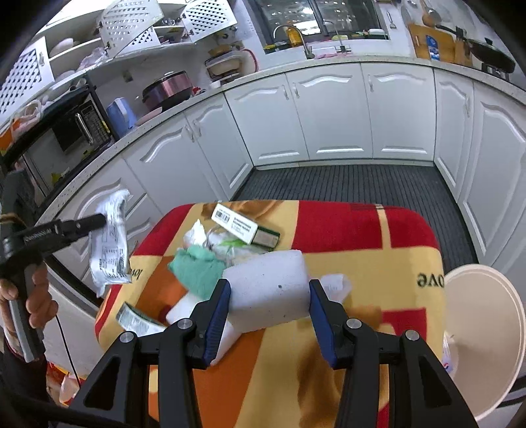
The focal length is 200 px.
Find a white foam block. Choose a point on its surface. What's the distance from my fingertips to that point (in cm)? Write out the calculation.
Where the fingertips would meet: at (267, 289), depth ~ 12.9 cm
White foam block: at (269, 285), depth ~ 10.4 cm
Forward = object depth - fingertip depth = 10.4 - 12.9 = -2.5 cm
Right of the fingertips ~ 0.1 cm
Down from the fingertips ~ -0.9 cm
Straight-line distance = sqrt(forward**2 + right**2 + down**2) = sqrt((-2.5)**2 + 0.1**2 + (-0.9)**2) = 2.7 cm
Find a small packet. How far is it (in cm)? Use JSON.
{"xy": [108, 260], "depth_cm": 18.1}
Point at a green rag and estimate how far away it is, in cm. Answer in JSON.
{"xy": [196, 266], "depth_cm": 22.2}
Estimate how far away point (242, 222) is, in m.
0.269
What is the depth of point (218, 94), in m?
1.097
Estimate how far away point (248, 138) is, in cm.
138.9
